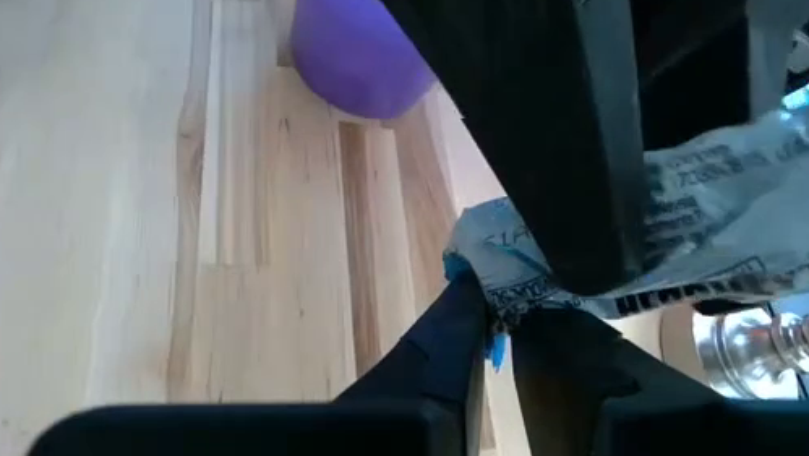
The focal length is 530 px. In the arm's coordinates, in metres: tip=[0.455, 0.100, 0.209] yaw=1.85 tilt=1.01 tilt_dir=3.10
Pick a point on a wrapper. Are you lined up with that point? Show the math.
Wrapper: pixel (733, 211)
Where the gripper would land if lowered straight down: (286, 441)
Gap right in the picture ~ 0.016 m
Gap up in the picture ~ 0.001 m
Picture right, in the arm's axes = (cos(yaw), sin(yaw)) = (cos(1.85), sin(1.85)) = (-0.276, 0.961)
Picture up, in the arm's axes = (-sin(yaw), cos(yaw)) = (-0.961, -0.276)
Move = gap right * picture right + gap up * picture up = 0.016 * (-0.276, 0.961) + 0.001 * (-0.961, -0.276) = (-0.005, 0.015) m
Goal = tip + move = (0.455, 0.100) + (-0.005, 0.015) = (0.450, 0.115) m
Length of the move = sqrt((-0.005)**2 + 0.015**2) = 0.016 m
Lined up (within 0.02 m)? 0.016 < 0.02, so yes
